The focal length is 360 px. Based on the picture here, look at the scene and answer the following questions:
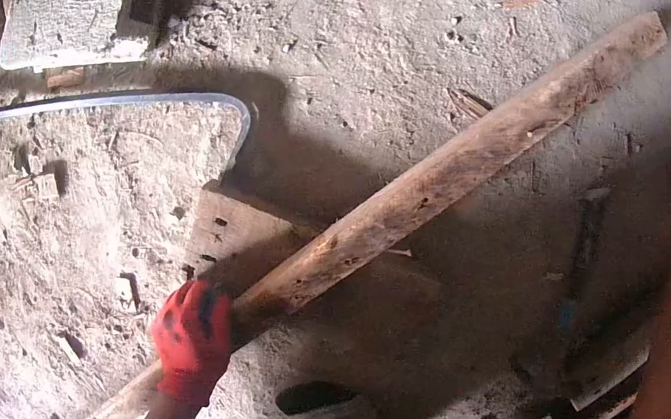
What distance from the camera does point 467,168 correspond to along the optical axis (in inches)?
12.07

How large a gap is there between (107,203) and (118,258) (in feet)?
0.255

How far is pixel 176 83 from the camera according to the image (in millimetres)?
361

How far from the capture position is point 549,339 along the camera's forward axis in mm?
449

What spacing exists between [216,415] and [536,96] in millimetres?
631

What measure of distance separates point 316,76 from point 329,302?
0.268m

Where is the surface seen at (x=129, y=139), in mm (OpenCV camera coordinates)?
(-247, -88, 378)

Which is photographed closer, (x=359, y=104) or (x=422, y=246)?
(x=359, y=104)

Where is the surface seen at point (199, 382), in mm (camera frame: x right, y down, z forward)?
(-142, 173, 320)

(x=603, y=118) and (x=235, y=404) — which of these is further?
(x=235, y=404)

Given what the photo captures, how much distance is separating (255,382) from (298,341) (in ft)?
0.352

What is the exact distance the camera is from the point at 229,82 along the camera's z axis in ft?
1.189

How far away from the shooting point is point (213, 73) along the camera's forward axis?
0.359 metres

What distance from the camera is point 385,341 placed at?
0.460m

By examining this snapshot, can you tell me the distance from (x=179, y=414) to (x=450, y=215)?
14.63 inches

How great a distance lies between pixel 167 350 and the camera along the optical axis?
0.318 meters

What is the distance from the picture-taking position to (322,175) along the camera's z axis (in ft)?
1.293

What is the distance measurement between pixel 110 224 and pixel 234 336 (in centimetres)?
23.0

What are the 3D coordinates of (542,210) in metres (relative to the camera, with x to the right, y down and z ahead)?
(0.261, -0.003, 0.405)

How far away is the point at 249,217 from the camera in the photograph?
0.361 meters
